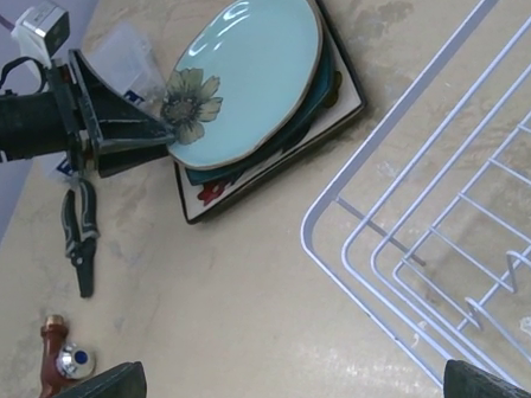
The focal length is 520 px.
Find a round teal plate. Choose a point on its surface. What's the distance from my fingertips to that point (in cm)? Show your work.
Where the fingertips would meet: at (290, 367), depth ≈ 14.6 cm
Round teal plate: at (238, 83), depth ≈ 51.6 cm
Ahead = object depth − fingertip depth = 51.6 − 14.6 = 37.0 cm
Right of the fingertips ≈ -5.7 cm
Down from the fingertips ≈ -19.4 cm
Total distance = √(ahead² + right² + down²) = √(37.0² + (-5.7)² + (-19.4)²) = 42.2 cm
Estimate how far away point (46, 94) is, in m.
0.465
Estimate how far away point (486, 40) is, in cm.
40.7
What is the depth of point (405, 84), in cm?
43.8
